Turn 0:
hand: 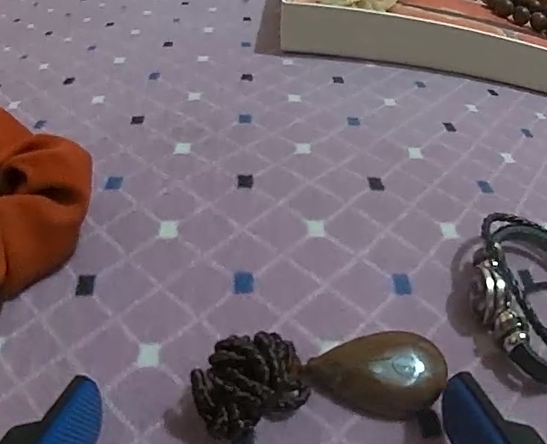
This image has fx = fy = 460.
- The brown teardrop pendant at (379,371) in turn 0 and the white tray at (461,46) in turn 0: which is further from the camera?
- The white tray is more distant.
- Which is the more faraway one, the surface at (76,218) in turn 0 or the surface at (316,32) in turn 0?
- The surface at (316,32) in turn 0 is more distant.
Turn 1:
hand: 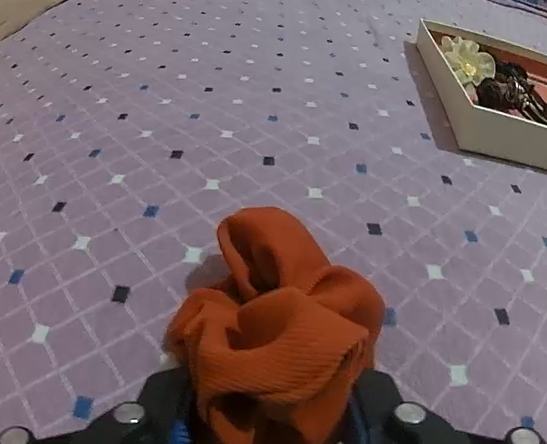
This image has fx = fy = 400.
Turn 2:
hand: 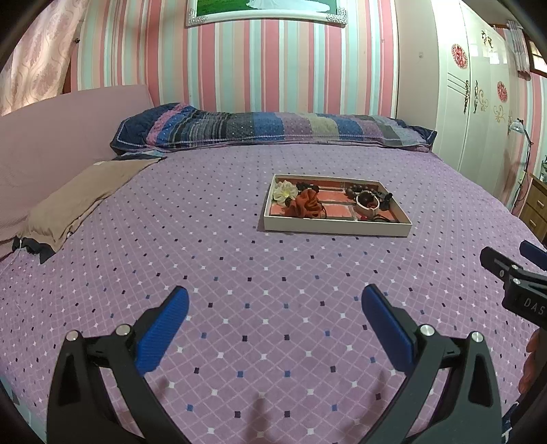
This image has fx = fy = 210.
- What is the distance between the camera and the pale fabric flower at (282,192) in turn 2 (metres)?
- 0.531 m, roughly.
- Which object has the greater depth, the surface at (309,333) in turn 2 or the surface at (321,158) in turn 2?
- The surface at (321,158) in turn 2 is the farther one.
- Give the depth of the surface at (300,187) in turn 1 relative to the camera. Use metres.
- Looks like 0.206 m.
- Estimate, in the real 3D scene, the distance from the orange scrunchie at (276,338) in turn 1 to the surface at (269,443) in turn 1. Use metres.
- Roughly 0.046 m in a straight line.
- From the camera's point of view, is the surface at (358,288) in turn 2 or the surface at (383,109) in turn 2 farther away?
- The surface at (383,109) in turn 2.
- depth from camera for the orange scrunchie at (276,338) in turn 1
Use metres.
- It's 0.090 m away.
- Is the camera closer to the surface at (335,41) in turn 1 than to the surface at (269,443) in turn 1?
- no
